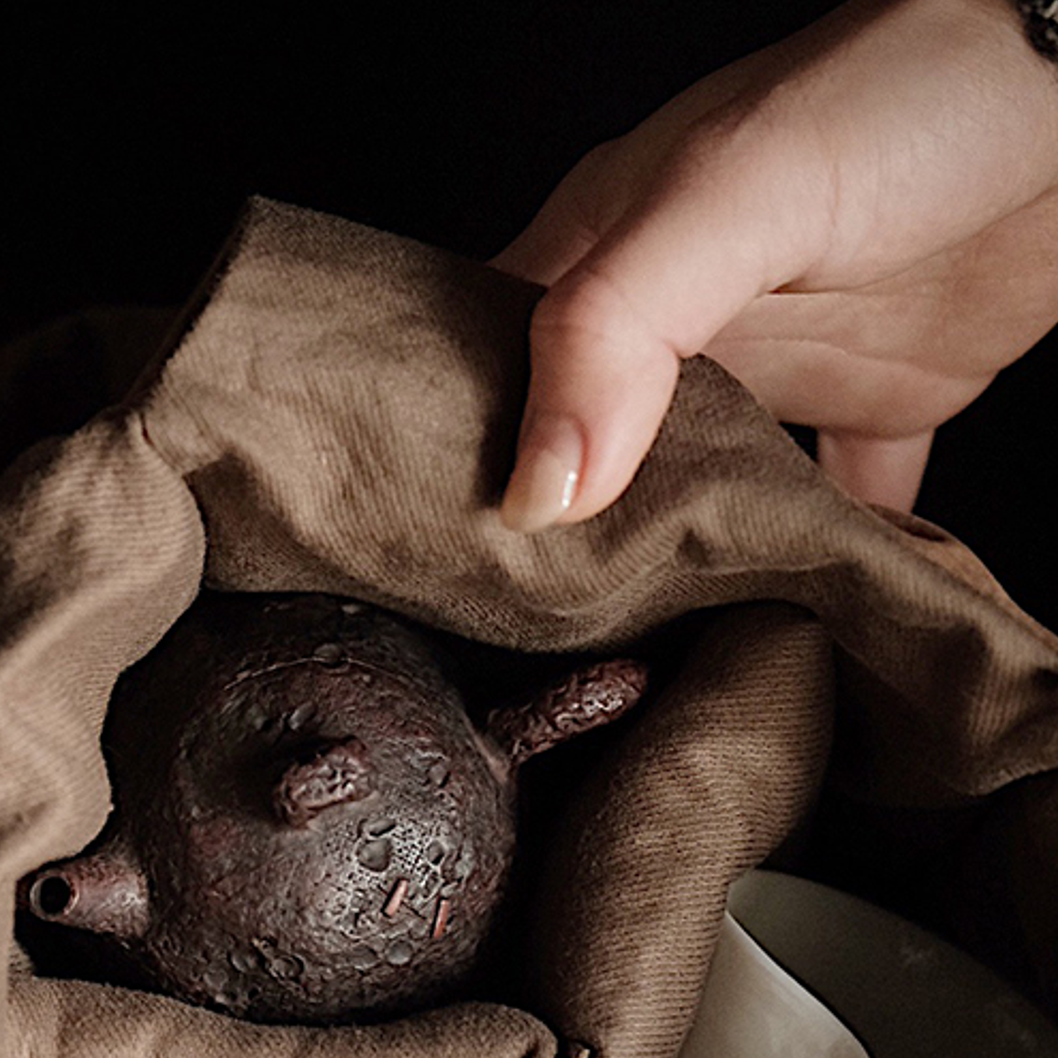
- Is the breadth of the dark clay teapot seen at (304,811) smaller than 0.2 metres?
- yes
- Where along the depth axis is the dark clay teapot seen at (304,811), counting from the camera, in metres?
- From where the picture was taken, the dark clay teapot seen at (304,811) is about 0.514 metres away.
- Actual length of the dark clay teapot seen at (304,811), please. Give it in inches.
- A ruler laid along the dark clay teapot seen at (304,811) would read about 4.6 inches.
